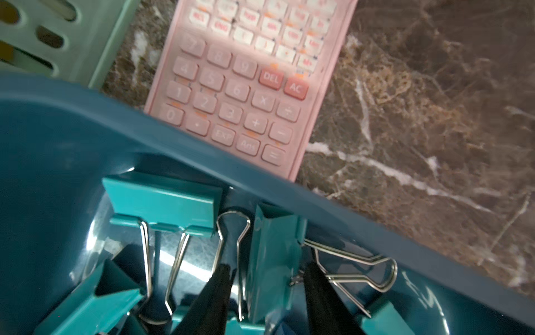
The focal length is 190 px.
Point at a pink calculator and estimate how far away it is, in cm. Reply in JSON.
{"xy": [245, 87], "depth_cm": 8.9}
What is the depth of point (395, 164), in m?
0.111
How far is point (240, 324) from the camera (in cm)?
10.5
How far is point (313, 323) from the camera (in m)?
0.083
